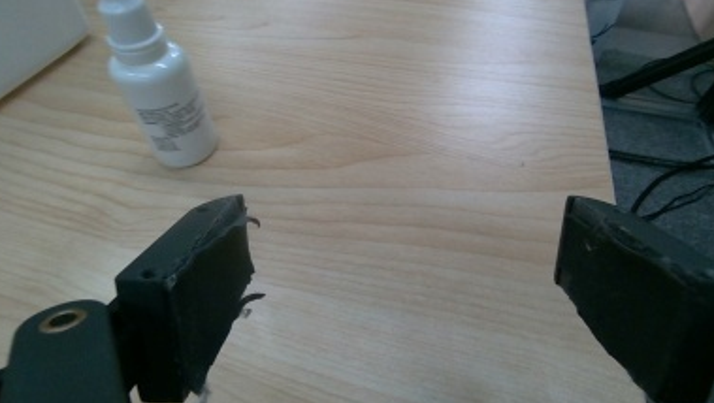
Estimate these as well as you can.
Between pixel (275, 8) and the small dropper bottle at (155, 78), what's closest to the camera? The small dropper bottle at (155, 78) sits closer.
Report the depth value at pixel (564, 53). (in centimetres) Maybe 25.1 centimetres.
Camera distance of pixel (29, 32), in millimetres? I'd say 227 millimetres.
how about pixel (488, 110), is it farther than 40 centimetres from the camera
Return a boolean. false
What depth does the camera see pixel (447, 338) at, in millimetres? 143 millimetres, roughly.
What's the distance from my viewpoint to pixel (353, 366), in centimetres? The camera is 13.8 centimetres from pixel (353, 366).
